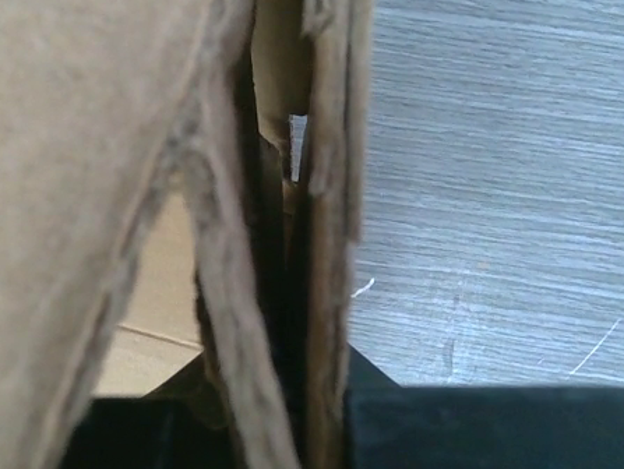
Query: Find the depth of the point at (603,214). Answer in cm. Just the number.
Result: 21.1
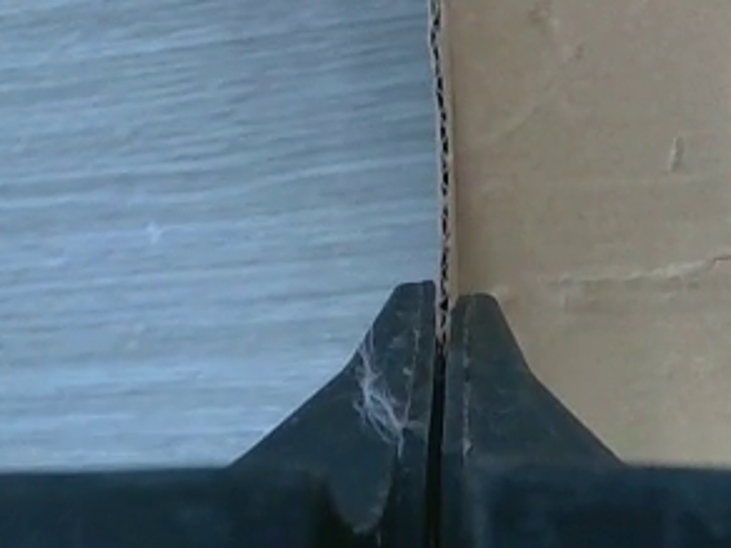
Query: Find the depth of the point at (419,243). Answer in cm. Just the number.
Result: 20.7
